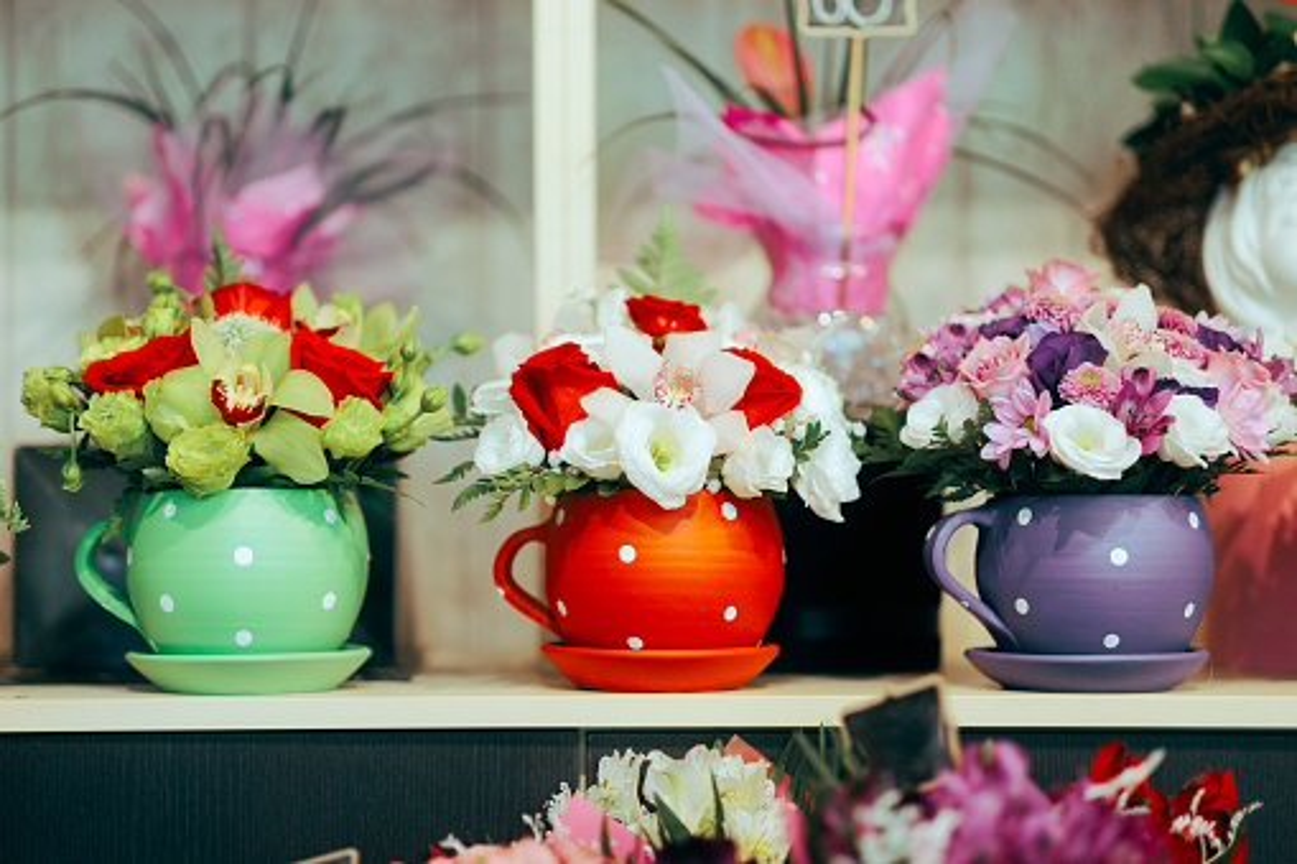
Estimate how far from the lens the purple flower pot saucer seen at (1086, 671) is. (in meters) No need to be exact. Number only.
1.2

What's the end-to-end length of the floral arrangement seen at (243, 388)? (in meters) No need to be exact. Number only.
0.3

